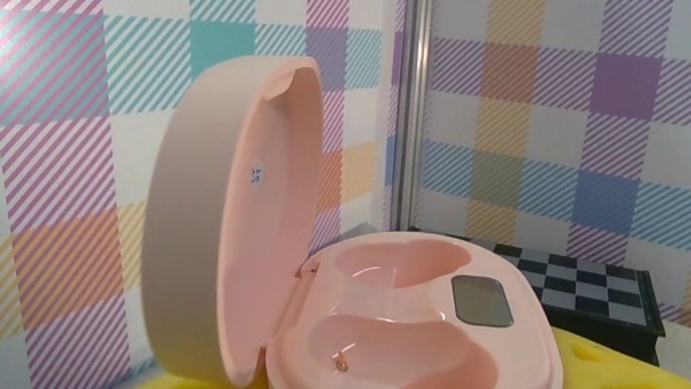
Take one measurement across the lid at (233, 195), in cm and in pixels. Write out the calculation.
Physical size ≈ 4.0 cm
Endpoints: (200, 379), (259, 57)
Size in the image = √((259 − 200)² + (379 − 57)²) = 327 px
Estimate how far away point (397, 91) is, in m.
0.905
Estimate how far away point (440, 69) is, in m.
0.894
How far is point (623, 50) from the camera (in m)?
0.746
